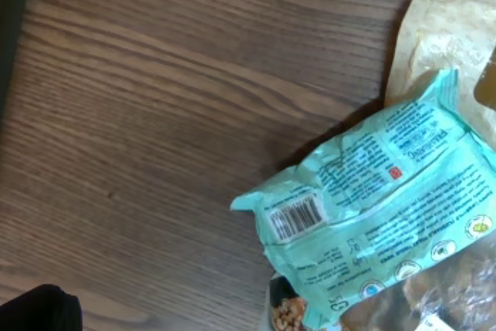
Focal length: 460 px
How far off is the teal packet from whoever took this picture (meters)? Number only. 0.215
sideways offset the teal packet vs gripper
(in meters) 0.050 to the right
